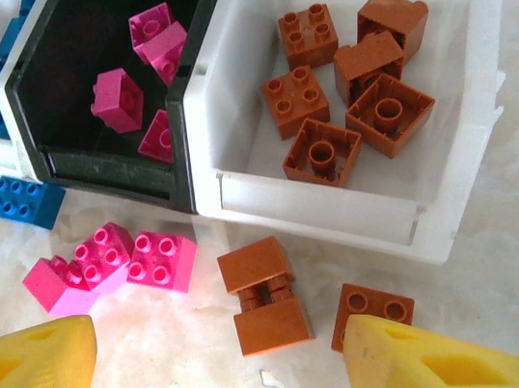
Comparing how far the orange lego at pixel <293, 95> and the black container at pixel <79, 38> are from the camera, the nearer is the orange lego.
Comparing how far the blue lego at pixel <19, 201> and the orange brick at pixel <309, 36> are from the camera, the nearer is the orange brick.
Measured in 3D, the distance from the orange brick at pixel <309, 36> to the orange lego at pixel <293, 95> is 0.043 m.
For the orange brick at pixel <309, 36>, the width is 0.031 m.
